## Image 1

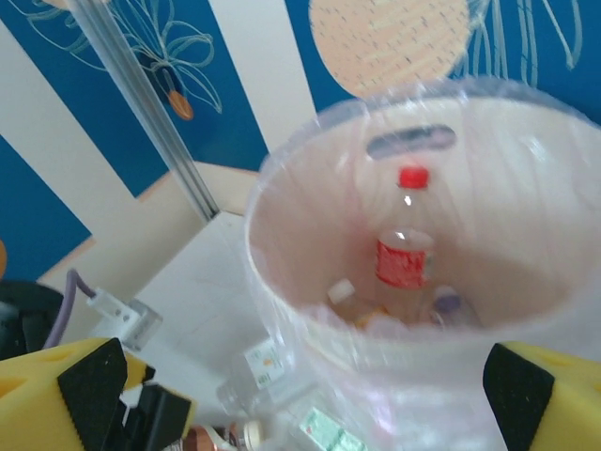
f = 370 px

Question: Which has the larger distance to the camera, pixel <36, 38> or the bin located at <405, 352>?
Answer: pixel <36, 38>

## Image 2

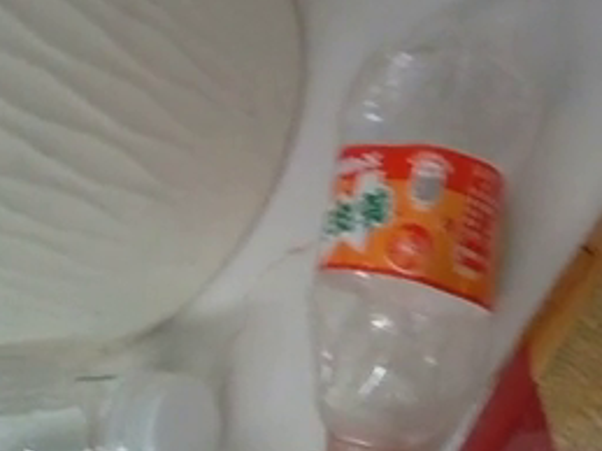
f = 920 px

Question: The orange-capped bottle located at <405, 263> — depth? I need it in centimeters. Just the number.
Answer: 26.2

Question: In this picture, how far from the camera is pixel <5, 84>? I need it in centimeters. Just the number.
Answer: 25.1

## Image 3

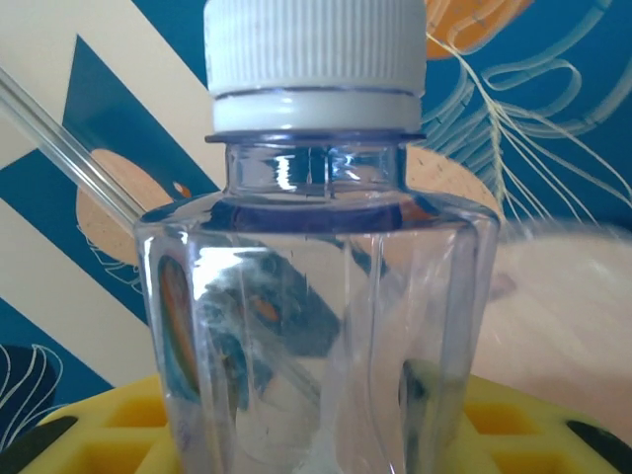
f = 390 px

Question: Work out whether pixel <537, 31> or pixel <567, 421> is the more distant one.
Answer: pixel <537, 31>

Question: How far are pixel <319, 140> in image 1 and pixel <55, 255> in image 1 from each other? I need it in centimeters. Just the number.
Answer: 56.4

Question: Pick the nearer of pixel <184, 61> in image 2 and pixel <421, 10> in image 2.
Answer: pixel <184, 61> in image 2

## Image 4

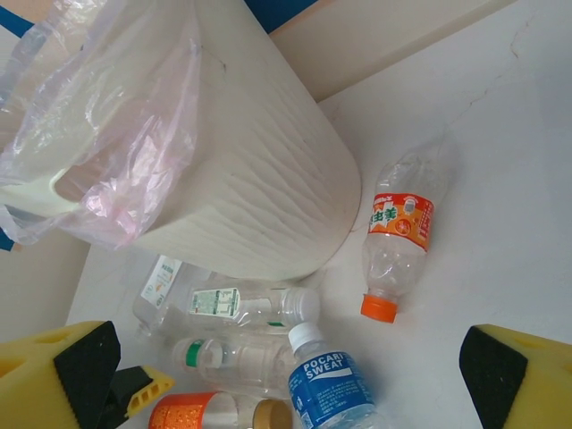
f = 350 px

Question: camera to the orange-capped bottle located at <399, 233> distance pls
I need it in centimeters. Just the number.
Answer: 30.0

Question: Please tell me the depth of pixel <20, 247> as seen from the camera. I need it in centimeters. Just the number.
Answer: 74.7

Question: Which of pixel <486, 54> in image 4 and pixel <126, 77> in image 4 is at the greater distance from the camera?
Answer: pixel <486, 54> in image 4

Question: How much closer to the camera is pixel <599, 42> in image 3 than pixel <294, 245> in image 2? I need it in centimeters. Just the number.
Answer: 14.0

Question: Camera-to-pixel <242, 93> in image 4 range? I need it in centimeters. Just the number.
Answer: 25.1

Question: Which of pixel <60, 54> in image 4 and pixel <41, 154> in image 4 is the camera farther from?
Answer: pixel <60, 54> in image 4

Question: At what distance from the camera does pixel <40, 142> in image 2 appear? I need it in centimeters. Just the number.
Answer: 26.6

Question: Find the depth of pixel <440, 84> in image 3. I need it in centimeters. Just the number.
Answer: 27.9

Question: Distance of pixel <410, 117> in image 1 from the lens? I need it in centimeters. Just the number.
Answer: 36.9

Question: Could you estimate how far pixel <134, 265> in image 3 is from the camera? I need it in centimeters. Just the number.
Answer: 70.8

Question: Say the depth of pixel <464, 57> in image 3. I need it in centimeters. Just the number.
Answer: 25.9

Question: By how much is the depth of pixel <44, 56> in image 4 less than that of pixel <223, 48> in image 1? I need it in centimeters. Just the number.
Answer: 15.7

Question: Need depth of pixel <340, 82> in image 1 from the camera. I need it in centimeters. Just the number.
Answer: 45.1

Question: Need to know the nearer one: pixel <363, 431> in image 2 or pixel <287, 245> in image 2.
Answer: pixel <363, 431> in image 2

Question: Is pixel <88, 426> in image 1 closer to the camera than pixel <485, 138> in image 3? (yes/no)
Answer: Yes.

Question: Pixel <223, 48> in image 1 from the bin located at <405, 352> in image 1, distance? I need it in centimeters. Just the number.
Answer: 49.2

